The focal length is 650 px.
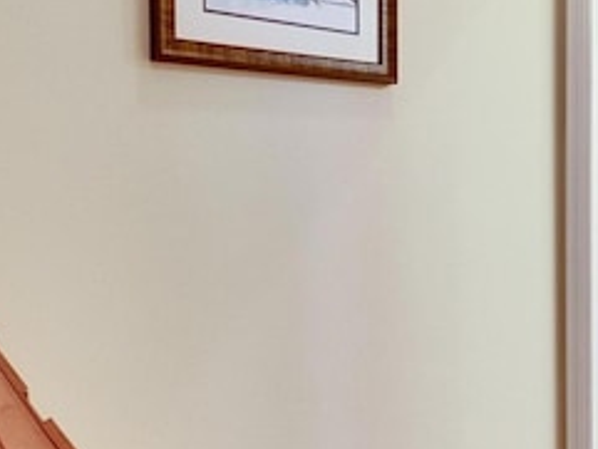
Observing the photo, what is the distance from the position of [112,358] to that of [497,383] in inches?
43.3

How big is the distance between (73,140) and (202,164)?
0.26 m

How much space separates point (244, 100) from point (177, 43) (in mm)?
192

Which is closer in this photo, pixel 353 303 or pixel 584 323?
pixel 353 303

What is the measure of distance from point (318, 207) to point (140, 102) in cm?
47

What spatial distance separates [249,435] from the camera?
1.39 meters

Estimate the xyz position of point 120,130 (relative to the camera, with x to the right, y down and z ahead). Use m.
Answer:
(-0.33, -0.18, 1.18)

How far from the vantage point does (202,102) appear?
4.17ft

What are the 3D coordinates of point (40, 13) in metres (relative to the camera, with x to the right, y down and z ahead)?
(-0.45, -0.37, 1.08)

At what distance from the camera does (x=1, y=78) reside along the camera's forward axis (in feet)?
3.48

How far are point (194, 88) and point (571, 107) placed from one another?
1.19m

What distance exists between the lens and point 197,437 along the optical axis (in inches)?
52.2

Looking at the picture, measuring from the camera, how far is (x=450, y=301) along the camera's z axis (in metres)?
1.72

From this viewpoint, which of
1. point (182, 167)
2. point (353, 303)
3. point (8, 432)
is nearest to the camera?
point (8, 432)

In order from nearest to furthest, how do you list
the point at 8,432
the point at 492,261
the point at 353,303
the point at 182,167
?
the point at 8,432 → the point at 182,167 → the point at 353,303 → the point at 492,261

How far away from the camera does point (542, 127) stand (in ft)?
6.20

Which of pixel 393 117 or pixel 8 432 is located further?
pixel 393 117

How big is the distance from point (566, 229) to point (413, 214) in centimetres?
61

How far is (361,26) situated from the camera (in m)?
1.45

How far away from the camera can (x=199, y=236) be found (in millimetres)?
1297

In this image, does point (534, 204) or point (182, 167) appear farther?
point (534, 204)

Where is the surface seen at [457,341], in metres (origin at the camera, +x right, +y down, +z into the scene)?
(0.41, 0.29, 1.74)

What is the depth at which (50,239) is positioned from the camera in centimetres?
113
